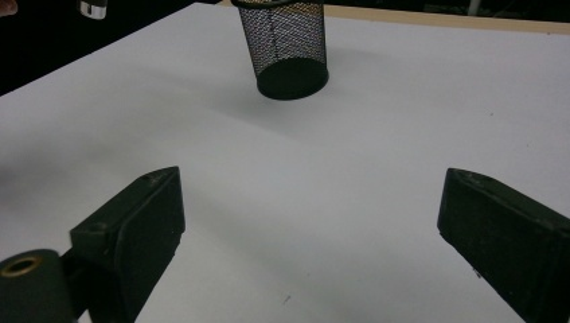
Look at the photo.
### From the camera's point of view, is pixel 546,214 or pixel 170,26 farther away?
Pixel 170,26 is further.

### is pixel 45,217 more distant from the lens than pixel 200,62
nope

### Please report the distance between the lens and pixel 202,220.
Maybe 221 mm.

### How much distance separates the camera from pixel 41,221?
I'd say 246 mm.

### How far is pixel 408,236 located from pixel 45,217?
Somewhere around 291 mm.

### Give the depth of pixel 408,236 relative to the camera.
The depth is 186 mm.

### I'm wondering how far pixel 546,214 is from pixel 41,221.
323 mm or so.

